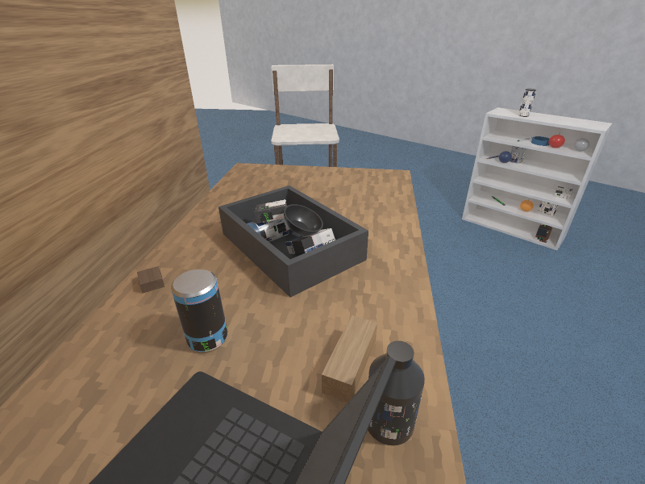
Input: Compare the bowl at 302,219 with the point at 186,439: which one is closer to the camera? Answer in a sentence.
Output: From the camera's viewpoint, the closer of the bowl at 302,219 and the point at 186,439 is the point at 186,439.
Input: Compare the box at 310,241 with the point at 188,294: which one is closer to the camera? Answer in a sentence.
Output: From the camera's viewpoint, the closer of the box at 310,241 and the point at 188,294 is the point at 188,294.
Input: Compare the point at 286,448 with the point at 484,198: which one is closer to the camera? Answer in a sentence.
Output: From the camera's viewpoint, the closer of the point at 286,448 and the point at 484,198 is the point at 286,448.
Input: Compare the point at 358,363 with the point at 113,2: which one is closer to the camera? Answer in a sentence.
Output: From the camera's viewpoint, the closer of the point at 358,363 and the point at 113,2 is the point at 358,363.
